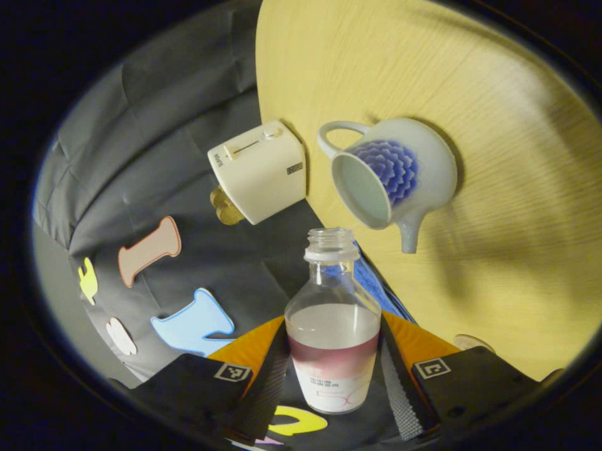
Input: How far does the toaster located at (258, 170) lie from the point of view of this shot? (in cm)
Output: 32.4 centimeters
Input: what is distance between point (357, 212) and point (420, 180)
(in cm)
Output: 6.2 centimeters
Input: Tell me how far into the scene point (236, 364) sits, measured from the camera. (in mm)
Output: 73 millimeters
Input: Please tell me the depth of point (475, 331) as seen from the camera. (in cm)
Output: 16.7 centimeters
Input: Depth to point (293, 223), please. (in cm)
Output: 55.1 centimeters
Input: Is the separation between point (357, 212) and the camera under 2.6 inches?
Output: no
